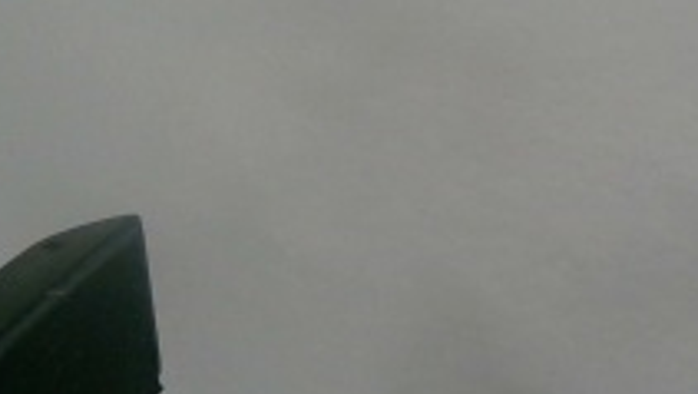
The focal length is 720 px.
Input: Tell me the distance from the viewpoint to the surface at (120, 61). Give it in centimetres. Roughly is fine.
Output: Depth: 20 centimetres.
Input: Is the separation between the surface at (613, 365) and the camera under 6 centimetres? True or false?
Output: False
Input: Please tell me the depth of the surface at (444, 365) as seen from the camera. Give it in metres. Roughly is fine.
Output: I'd say 0.15 metres.
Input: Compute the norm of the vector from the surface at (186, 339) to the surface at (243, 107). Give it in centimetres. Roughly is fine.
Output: Just about 6 centimetres.
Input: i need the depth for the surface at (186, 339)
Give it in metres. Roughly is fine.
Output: 0.16 metres.
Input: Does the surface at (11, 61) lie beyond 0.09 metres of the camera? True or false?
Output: True
